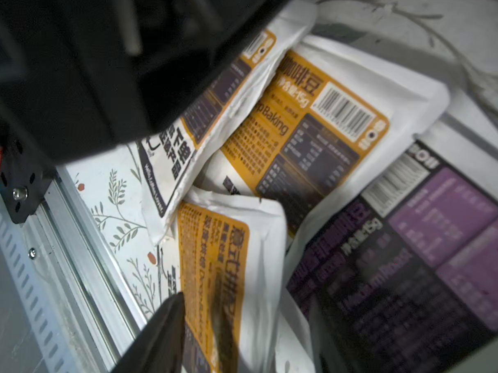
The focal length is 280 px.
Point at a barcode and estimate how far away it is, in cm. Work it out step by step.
Pixel: (349, 115)
Edge pixels: (320, 94), (365, 129)
Span in the image = √((365 − 320)² + (129 − 94)²) = 57 px
Actual span ≈ 2.1 cm
Depth = focal length × actual span / span in the image = 280 × 2.1 / 57 = 10.3 cm
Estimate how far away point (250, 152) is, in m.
0.125
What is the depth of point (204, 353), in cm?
10.7
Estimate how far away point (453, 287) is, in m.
0.088
